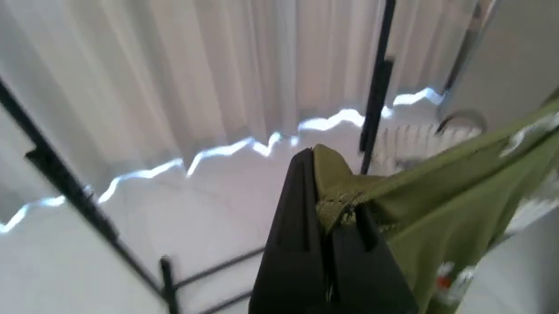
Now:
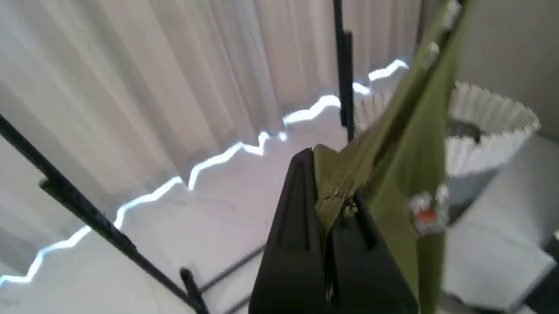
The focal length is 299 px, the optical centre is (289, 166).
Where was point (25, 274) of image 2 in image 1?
[5, 223]
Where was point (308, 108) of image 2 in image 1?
[327, 118]
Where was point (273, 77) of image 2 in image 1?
[298, 80]
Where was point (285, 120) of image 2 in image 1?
[300, 126]
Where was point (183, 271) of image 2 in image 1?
[163, 260]
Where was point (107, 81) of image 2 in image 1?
[128, 49]
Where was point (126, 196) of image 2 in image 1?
[124, 167]
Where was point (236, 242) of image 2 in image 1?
[223, 242]
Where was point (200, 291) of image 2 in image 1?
[176, 286]
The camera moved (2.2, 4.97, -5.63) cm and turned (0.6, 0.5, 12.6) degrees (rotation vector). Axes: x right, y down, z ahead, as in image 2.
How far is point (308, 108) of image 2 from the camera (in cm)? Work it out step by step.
Same point in image 1: (327, 118)
Lens distortion: small
Without the rotation = (327, 118) rotated by (-0.6, -0.5, -12.6) degrees = (313, 114)
Parallax in y = 114 - 108 = 6 px, too small to triangulate
Estimated depth ≈ 178.6 cm
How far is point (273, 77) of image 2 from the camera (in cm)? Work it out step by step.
Same point in image 1: (298, 80)
Lens distortion: small
Without the rotation = (298, 80) rotated by (-0.6, -0.5, -12.6) degrees = (277, 84)
Parallax in y = 84 - 77 = 7 px, too small to triangulate
Estimated depth ≈ 149.9 cm
